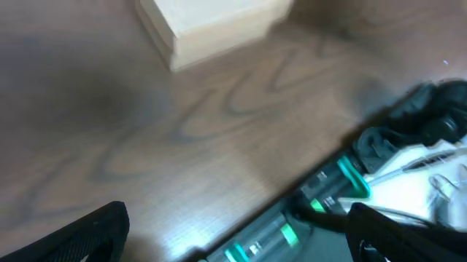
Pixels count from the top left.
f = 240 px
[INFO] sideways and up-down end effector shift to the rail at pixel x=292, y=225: Right by 86 millimetres, then down by 212 millimetres
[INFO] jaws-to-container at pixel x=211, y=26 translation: Left by 31 millimetres, then up by 60 millimetres, then forward by 262 millimetres
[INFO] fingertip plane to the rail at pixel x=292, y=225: 186 millimetres
